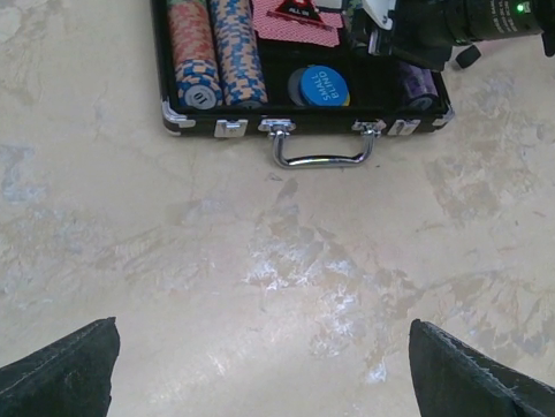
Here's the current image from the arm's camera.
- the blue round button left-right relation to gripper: right
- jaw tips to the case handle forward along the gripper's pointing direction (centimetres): 31
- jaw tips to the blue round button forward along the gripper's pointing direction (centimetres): 37
